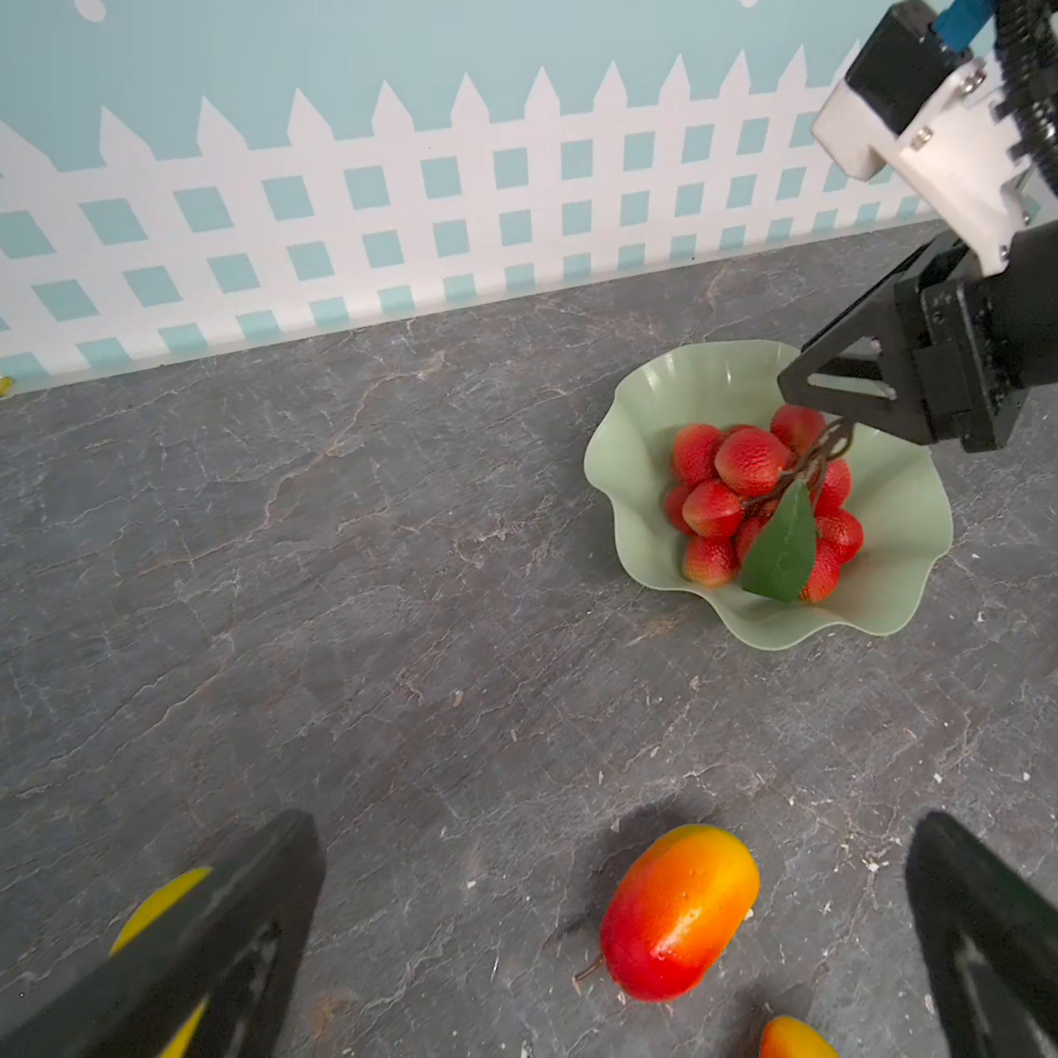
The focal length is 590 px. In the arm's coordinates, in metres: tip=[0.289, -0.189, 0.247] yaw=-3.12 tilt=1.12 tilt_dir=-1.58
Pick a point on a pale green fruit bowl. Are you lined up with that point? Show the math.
Pale green fruit bowl: at (703, 383)
Where the gripper would land if it went straight down: (575, 945)
Error right in the picture ~ 0.084 m
Error up in the picture ~ 0.321 m
Picture right, in the arm's axes = (cos(yaw), sin(yaw)) = (cos(-3.12), sin(-3.12)) = (-1.000, -0.022)
Picture up, in the arm's axes = (-sin(yaw), cos(yaw)) = (0.022, -1.000)
Move = error right * picture right + error up * picture up = 0.084 * (-1.000, -0.022) + 0.321 * (0.022, -1.000) = (-0.077, -0.323) m
Target = tip + move = (0.289, -0.189) + (-0.077, -0.323) = (0.212, -0.512) m
Length of the move = sqrt((-0.077)**2 + (-0.323)**2) = 0.332 m
Lined up (within 0.02 m)? 0.332 >= 0.02, so no
